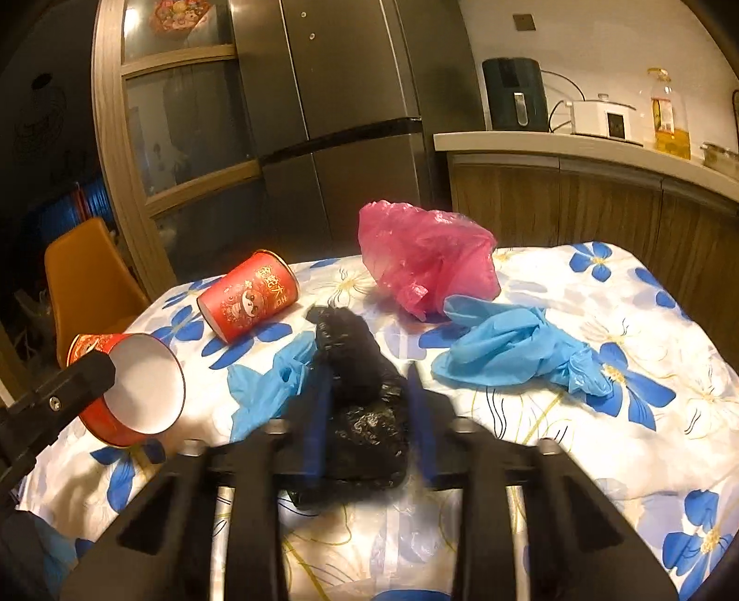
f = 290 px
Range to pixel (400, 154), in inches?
approximately 26 in
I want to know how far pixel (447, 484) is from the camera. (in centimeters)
approximately 6 cm
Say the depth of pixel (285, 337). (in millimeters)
approximately 243 mm
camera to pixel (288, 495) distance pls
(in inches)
approximately 5 in
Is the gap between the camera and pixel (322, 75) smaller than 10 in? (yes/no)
no
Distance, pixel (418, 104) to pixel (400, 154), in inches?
approximately 6 in
